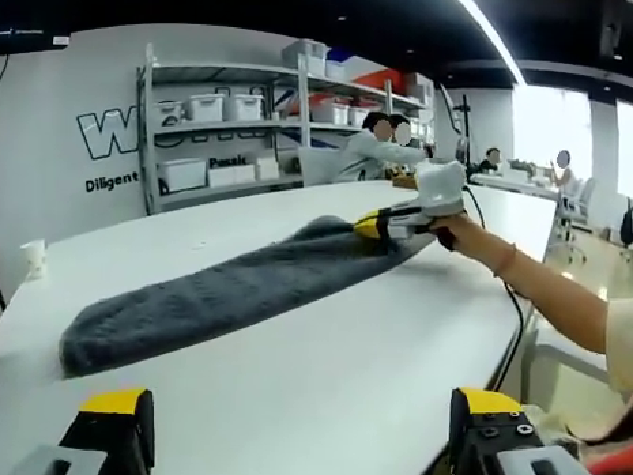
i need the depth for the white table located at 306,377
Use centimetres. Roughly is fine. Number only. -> 23
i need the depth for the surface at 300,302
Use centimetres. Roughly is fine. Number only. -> 35
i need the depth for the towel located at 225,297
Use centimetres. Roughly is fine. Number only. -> 35
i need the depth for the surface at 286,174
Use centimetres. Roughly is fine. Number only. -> 306
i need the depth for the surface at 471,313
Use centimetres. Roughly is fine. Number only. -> 31
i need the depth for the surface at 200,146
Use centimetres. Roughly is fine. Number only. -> 263
